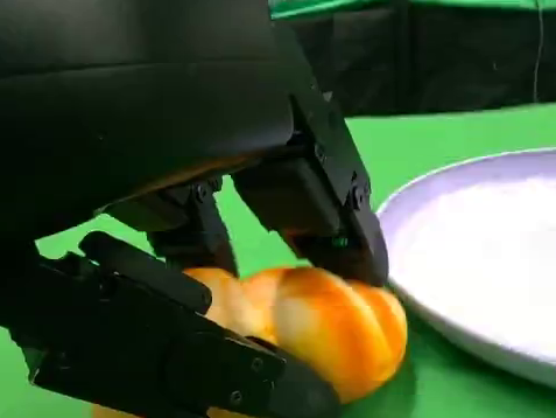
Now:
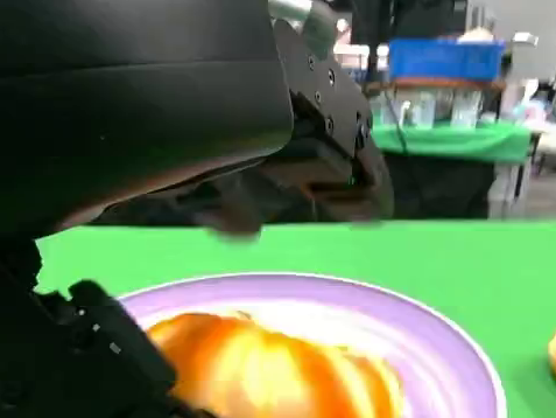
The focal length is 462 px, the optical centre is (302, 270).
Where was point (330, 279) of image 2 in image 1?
out of view
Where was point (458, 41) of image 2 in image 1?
out of view
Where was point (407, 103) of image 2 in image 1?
out of view
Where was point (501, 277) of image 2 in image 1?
out of view
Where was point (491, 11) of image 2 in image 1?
out of view
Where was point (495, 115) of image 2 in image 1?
out of view
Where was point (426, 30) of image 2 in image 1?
out of view
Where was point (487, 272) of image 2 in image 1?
out of view
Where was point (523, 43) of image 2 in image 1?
out of view
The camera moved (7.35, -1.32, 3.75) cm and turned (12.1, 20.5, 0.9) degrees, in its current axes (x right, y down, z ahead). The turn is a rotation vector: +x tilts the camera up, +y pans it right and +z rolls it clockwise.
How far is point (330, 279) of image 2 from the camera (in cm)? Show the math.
In image 1: out of view, so can't triangulate
Depth by eye ≈ 27.1 cm
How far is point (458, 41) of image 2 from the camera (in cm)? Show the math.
In image 1: out of view, so can't triangulate
Depth by eye ≈ 93.2 cm
